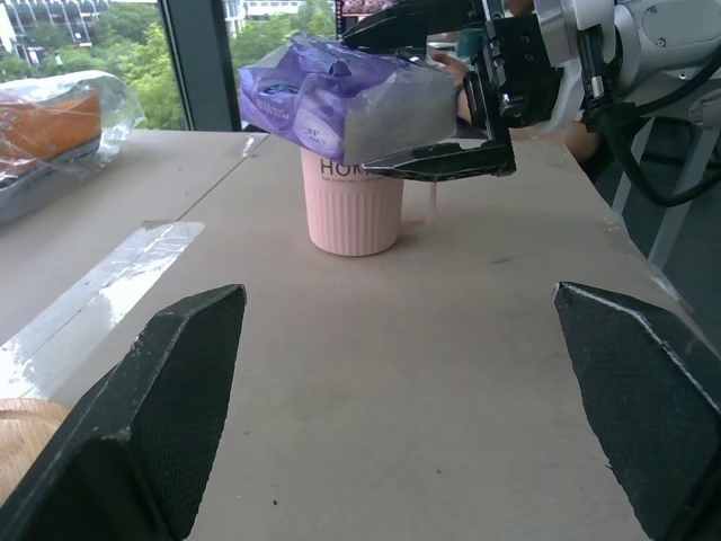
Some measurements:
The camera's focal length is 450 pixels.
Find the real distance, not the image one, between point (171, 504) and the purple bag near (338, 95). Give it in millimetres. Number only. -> 214
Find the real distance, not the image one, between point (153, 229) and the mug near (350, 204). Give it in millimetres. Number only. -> 208
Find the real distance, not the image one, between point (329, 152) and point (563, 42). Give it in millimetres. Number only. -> 135
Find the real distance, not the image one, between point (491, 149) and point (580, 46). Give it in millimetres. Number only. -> 65
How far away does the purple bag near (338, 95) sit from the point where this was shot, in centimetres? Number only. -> 23.6
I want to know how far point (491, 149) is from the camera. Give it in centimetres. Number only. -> 24.9
